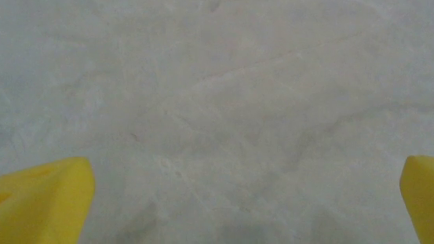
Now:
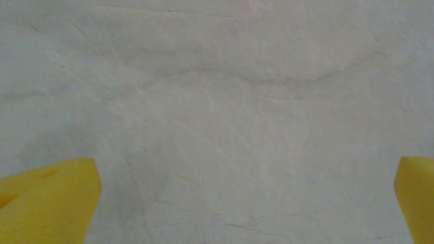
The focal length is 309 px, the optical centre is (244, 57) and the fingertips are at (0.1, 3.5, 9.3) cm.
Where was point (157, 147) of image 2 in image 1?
out of view
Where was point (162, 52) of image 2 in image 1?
[294, 112]
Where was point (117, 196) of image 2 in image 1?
out of view
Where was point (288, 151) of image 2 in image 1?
out of view
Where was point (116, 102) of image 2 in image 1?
[261, 203]
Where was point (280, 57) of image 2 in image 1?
out of view
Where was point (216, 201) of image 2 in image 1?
out of view
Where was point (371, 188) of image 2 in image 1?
out of view
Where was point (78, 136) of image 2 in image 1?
out of view
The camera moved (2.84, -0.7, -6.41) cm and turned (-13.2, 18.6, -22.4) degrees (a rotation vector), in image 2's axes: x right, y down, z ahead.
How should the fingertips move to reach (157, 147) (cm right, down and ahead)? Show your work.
Same point in image 1: out of view, so can't triangulate
Depth by eye ≈ 20.2 cm
Right of the camera = (x - centre x) · depth / focal length = (157 - 244) · 20.2 / 309 = -5.7 cm
Down from the camera = (y - centre y) · depth / focal length = (147 - 57) · 20.2 / 309 = 5.9 cm
From the fingertips = (right, down, depth) - fingertips = (-5.7, 5.9, 20.2) - (0.1, 3.5, 9.3) = (-5.8, 2.4, 10.9) cm
Between the fingers? no
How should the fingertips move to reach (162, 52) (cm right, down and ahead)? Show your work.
Same point in image 1: (294, 112)
Lens distortion: small
With the camera's turn undone = (294, 112) rotated by (13.2, -18.6, 22.4) degrees = (184, 37)
Parallax in x = 184 - 162 = 22 px
Pixels from centre = 184 - 244 = -60 px
Depth = (focal length · move right - pixels from centre · move ahead) / parallax = (309 · 2.84 - (-60) · (-6.41)) / 22 = (877.56 - 384.6) / 22 = 492.96 / 22 = 22.4 cm
Right of the camera = (x - centre x) · depth / focal length = (162 - 244) · 22.4 / 309 = -5.9 cm
Down from the camera = (y - centre y) · depth / focal length = (52 - 57) · 22.4 / 309 = -0.4 cm
From the fingertips = (right, down, depth) - fingertips = (-5.9, -0.4, 22.4) - (0.1, 3.5, 9.3) = (-6.0, -3.9, 13.1) cm
Between the fingers? no
